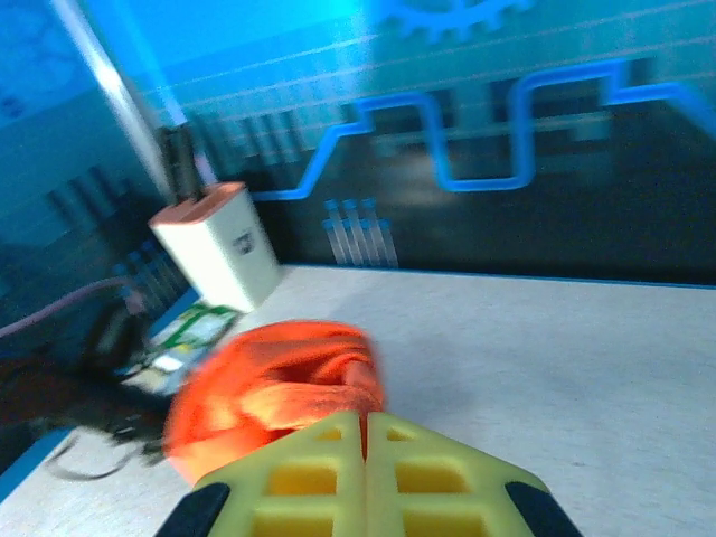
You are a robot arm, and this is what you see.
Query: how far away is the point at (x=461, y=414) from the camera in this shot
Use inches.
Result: 20.3
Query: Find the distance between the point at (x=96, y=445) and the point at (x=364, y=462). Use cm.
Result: 72.8
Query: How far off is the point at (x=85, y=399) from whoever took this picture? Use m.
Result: 0.418
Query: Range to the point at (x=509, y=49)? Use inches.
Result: 19.9
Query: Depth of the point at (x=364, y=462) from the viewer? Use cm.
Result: 6.9
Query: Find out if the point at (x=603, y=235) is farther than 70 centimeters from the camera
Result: No
